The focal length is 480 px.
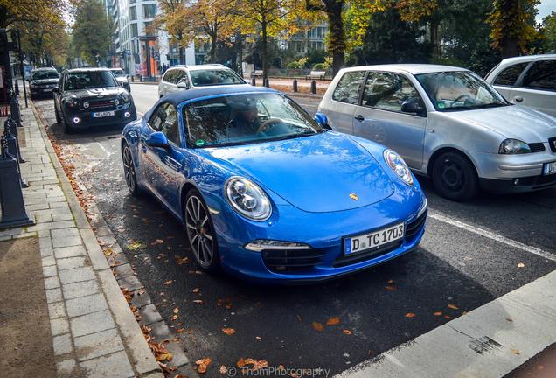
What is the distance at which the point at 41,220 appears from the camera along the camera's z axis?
5531 mm

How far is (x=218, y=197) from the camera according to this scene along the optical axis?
149 inches

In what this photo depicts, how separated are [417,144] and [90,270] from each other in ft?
14.3

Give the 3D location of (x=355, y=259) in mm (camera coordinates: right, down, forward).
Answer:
(573, 521, 3559)

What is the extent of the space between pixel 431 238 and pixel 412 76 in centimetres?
271

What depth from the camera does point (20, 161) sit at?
8.84 meters

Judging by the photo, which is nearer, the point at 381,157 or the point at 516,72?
the point at 381,157

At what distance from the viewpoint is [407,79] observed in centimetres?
666

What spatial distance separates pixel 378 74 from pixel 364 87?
28cm

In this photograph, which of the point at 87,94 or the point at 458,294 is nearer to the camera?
the point at 458,294

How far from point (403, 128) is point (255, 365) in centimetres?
455

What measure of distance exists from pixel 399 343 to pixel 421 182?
4.31m

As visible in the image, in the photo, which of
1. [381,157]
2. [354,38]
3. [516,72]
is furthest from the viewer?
[354,38]

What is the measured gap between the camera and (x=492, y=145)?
558cm

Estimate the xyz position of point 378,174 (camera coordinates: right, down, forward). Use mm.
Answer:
(850, -122, 4078)

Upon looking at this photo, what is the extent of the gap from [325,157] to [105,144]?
8643 millimetres

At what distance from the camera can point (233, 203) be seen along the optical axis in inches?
144

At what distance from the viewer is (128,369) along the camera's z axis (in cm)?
283

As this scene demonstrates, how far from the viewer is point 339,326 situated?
3.31m

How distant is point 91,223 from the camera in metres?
5.66

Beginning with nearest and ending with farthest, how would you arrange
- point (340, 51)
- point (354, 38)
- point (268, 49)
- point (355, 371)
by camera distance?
point (355, 371) < point (340, 51) < point (354, 38) < point (268, 49)

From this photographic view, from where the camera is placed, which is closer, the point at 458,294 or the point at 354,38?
the point at 458,294

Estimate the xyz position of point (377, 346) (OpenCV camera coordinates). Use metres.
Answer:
(0.63, 1.01, 3.07)
